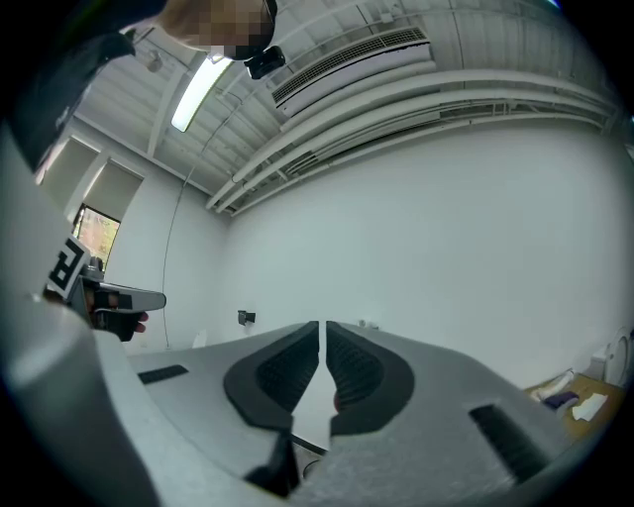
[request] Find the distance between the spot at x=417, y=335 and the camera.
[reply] Looks like 24.8 in.
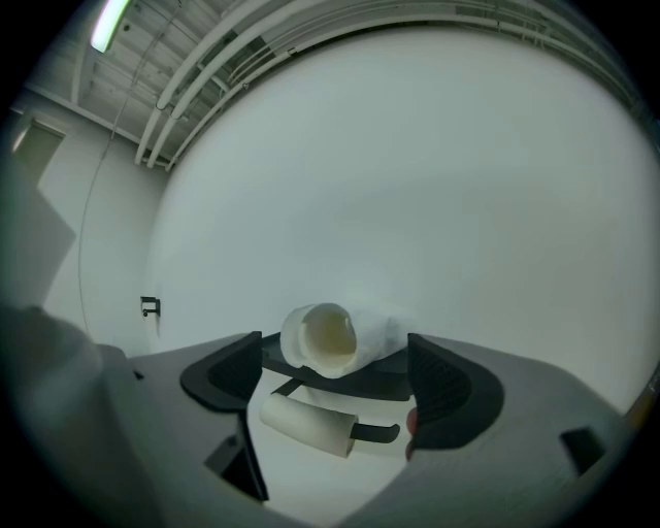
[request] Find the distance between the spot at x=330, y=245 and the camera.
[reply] Looks like 9.0 in.
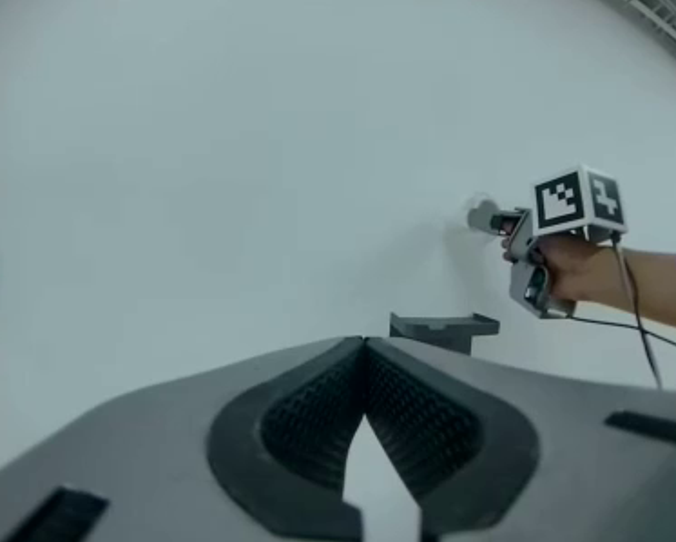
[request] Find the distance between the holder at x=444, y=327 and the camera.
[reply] Looks like 16.8 in.
